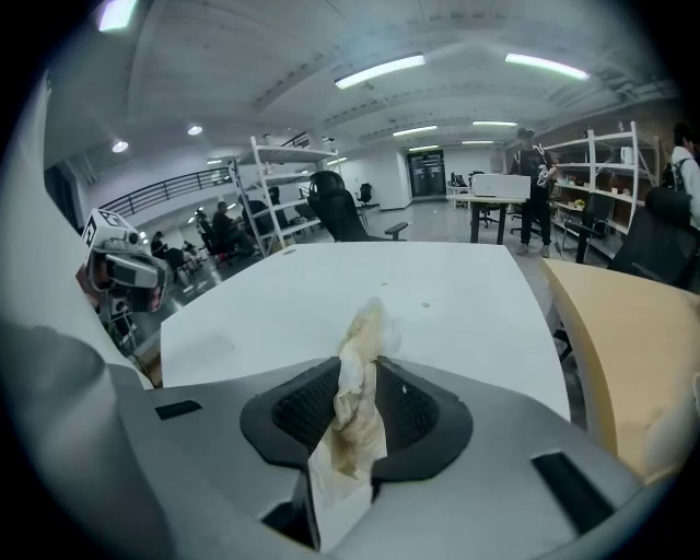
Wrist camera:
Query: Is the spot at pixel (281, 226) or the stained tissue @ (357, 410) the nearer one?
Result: stained tissue @ (357, 410)
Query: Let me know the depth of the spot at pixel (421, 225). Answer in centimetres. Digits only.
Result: 362.8
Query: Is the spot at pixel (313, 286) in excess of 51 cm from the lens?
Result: no
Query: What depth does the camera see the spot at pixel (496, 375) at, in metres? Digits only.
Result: 0.110
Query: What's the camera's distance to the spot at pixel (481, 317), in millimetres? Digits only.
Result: 173
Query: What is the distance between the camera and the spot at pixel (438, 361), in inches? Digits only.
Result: 5.6
